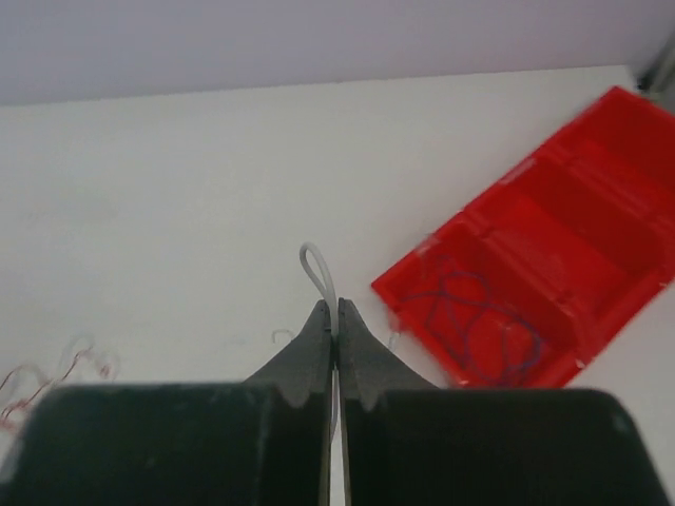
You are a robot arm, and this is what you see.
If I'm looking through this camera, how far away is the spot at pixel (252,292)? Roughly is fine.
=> 48 centimeters
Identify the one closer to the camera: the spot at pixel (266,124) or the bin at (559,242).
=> The bin at (559,242)
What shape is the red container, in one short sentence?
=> The red container is rectangular.
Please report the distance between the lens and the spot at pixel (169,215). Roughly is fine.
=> 55 centimeters
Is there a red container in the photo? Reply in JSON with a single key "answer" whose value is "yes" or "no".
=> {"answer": "yes"}
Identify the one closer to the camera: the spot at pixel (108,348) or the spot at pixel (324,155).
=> The spot at pixel (108,348)
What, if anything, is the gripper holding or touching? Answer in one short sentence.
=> The gripper is holding a thin, pale cable or cord that forms a loop.
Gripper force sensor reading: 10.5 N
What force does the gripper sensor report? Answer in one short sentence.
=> The gripper force sensor reports 10.5 N.
